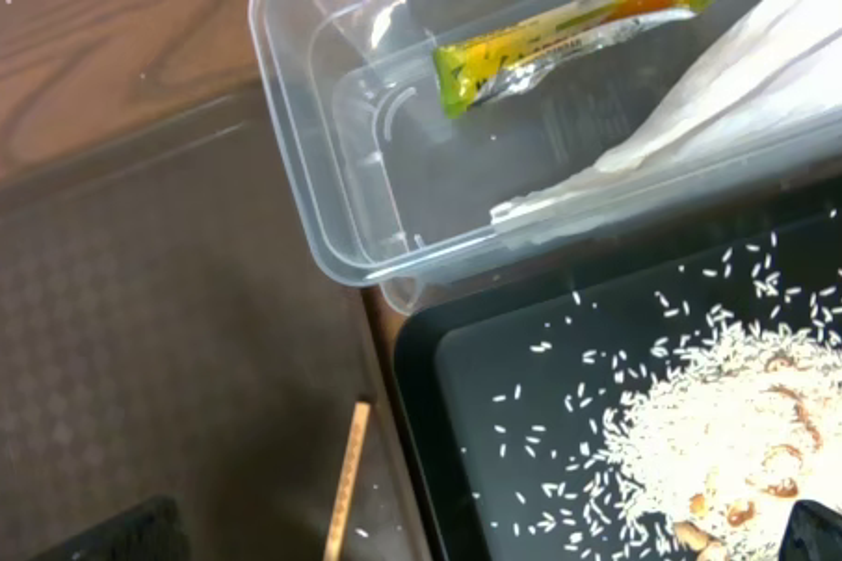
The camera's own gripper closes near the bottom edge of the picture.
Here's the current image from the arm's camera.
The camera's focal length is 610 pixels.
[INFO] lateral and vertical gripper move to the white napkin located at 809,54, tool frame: Right by 0.152 meters / up by 0.073 meters
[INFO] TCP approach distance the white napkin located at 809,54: 0.232 meters
